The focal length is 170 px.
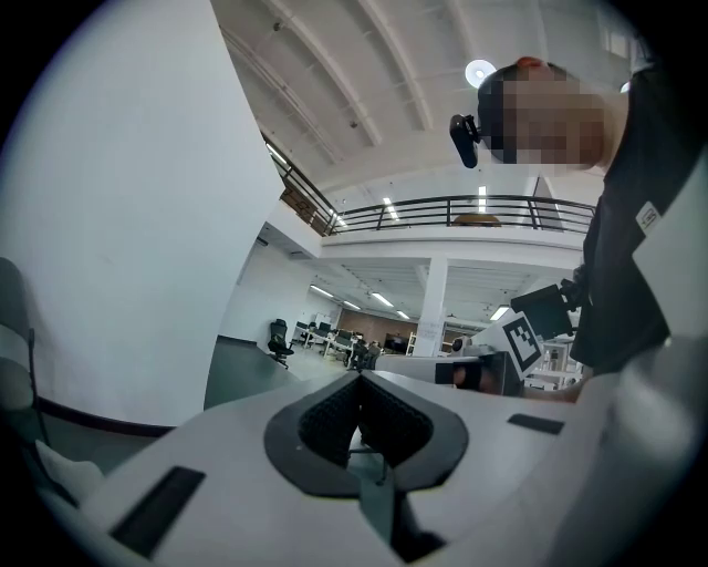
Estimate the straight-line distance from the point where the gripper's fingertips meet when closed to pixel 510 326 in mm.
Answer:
152

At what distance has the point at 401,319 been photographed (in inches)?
201.42

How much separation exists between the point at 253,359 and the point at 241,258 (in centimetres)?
265.2

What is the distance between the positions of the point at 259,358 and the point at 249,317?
1.00 m

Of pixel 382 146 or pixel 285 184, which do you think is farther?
pixel 382 146

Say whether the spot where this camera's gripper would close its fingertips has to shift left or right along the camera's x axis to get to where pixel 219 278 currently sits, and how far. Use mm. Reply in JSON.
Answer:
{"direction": "left", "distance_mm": 879}

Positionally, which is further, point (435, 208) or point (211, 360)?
point (435, 208)

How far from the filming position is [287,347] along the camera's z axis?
410.2 centimetres

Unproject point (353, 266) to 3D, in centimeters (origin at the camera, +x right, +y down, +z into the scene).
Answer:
(-9.0, -47.7, 395.5)

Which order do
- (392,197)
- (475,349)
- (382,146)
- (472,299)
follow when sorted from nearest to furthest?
(475,349)
(472,299)
(382,146)
(392,197)

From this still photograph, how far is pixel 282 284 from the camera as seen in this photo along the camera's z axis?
13.151 feet

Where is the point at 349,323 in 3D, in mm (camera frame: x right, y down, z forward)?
(-291, 1335, 5814)

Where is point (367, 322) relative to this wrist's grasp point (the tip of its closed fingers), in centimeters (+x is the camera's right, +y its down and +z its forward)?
(34.7, 117.4, 539.7)

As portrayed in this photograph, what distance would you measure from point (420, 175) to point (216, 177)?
16.990ft

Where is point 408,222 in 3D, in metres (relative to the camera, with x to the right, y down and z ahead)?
(0.954, -1.192, 2.907)

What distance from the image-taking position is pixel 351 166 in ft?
13.93

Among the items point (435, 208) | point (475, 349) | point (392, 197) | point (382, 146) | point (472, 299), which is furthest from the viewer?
point (392, 197)

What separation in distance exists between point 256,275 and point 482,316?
17.489ft

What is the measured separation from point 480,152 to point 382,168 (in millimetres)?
2378

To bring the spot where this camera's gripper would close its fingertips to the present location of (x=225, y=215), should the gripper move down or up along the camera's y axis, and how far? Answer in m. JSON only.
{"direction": "up", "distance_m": 0.505}

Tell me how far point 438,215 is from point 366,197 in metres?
3.86

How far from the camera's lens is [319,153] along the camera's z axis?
440.9 centimetres

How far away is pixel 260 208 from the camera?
104.9 cm

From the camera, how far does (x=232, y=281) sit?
96.0cm

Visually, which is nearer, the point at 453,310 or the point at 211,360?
the point at 211,360

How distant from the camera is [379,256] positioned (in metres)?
2.51

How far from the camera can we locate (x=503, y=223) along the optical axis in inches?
77.94
